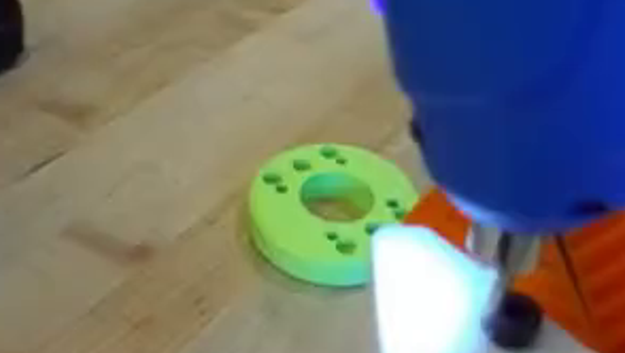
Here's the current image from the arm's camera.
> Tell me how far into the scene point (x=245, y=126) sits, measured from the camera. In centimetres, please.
46.0
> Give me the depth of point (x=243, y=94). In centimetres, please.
48.4
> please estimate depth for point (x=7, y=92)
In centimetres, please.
46.4
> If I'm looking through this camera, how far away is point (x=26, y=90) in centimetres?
46.6
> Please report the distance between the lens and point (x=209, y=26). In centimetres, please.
54.3
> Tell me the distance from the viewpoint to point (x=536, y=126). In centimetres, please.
10.8
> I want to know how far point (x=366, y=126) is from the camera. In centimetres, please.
47.1
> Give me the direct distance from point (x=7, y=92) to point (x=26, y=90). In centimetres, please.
1.1
